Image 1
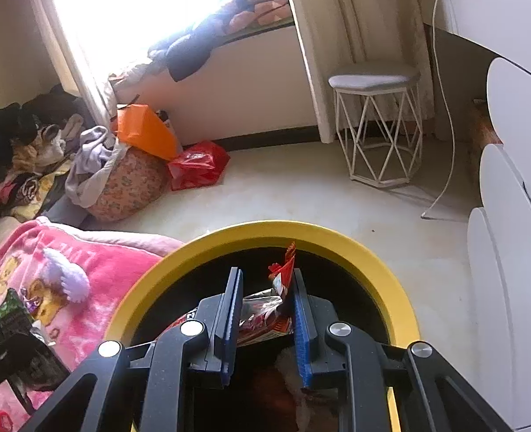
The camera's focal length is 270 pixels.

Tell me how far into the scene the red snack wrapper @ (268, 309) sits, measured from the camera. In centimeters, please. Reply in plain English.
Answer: Estimated at 10.5 cm.
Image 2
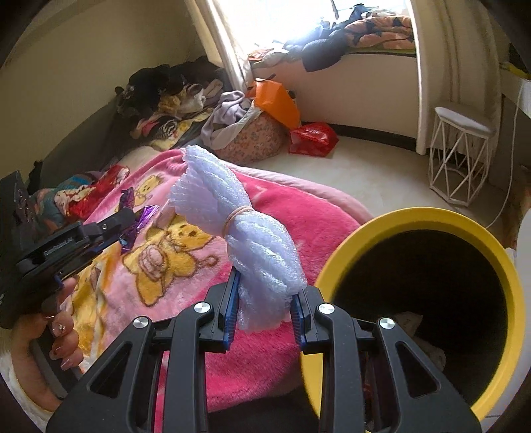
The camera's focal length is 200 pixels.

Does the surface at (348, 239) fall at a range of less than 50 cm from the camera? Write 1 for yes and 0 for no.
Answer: 1
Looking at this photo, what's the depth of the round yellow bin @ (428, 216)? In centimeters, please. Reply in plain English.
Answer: The round yellow bin @ (428, 216) sits about 18.9 cm away.
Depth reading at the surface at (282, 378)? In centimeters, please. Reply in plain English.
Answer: Somewhere near 16.9 cm.
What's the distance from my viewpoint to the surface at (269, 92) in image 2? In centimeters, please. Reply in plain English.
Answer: Its depth is about 124.2 cm.
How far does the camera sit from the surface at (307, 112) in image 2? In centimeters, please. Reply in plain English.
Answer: About 146.7 cm from the camera.
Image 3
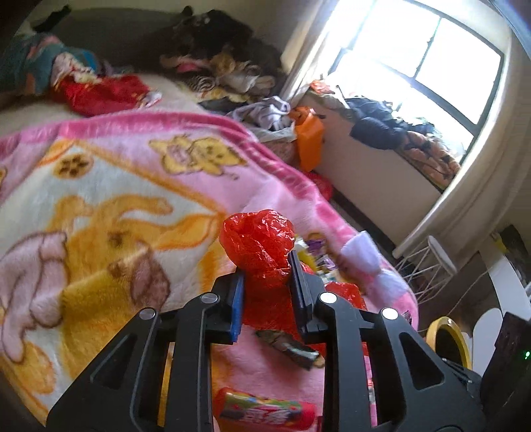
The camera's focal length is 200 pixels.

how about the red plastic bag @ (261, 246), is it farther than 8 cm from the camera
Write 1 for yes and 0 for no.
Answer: 1
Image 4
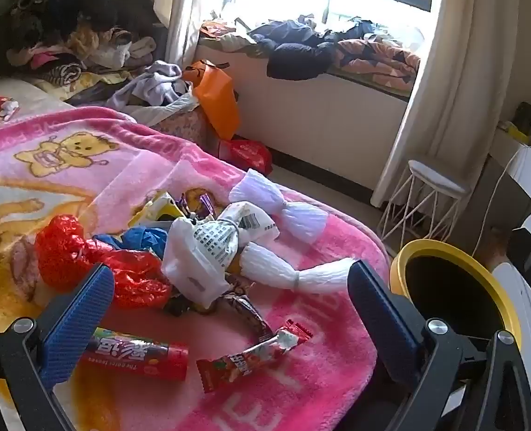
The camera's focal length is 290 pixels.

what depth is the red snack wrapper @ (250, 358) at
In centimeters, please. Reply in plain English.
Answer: That's 22.4 cm.
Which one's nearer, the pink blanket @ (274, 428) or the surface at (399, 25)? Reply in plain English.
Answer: The pink blanket @ (274, 428) is closer to the camera.
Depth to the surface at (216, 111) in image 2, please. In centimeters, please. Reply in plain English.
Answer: It's about 134.3 cm away.
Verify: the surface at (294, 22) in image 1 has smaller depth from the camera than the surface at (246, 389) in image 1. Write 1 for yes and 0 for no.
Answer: 0
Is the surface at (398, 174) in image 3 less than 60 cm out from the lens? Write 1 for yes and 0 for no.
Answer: 0
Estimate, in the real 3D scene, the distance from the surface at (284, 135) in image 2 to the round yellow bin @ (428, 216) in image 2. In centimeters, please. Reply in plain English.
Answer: 146.0 cm
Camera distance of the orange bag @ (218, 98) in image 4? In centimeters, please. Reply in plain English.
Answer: Estimated at 147.0 cm.
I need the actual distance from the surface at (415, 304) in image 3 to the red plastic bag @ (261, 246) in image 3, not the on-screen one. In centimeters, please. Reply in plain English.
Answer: About 45.8 cm apart.
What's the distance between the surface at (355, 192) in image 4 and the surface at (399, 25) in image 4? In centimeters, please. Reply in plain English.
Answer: ~109.2 cm
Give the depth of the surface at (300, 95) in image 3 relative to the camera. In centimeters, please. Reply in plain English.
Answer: 162.0 cm or so.
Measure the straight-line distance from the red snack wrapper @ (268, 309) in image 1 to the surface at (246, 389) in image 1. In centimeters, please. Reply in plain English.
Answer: It comes to 29.9 cm.
